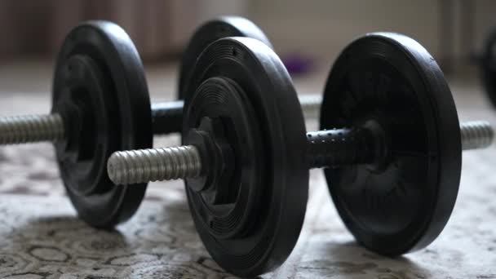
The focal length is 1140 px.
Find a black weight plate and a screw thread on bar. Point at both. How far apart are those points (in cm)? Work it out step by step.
Black weight plate: at (412, 143), depth ≈ 98.0 cm
Screw thread on bar: at (154, 165), depth ≈ 93.3 cm
Offset across the image ≈ 21.9 cm
Depth offset = 98.0 − 93.3 = 4.7 cm
Distance = √(offset across the image² + depth offset²) = √(21.9² + 4.7²) = 22.4 cm
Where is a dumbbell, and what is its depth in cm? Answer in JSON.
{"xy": [274, 150], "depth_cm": 88.4}
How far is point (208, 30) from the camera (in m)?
1.167
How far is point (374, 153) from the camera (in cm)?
101.3
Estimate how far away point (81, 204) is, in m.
1.128
